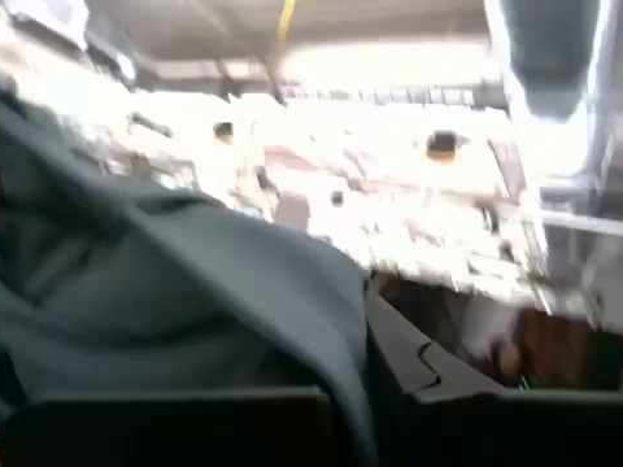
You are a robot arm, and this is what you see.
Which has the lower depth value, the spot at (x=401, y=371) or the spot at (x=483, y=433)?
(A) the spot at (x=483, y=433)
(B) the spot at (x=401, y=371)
(A) the spot at (x=483, y=433)
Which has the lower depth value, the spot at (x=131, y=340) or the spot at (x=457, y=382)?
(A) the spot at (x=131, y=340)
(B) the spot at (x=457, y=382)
(B) the spot at (x=457, y=382)
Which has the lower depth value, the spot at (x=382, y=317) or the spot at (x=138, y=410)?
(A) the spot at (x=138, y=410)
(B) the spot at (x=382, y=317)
(A) the spot at (x=138, y=410)
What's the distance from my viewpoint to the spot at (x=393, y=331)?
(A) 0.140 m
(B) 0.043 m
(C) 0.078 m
(C) 0.078 m
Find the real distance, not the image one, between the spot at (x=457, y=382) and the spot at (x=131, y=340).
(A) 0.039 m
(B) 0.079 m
(B) 0.079 m
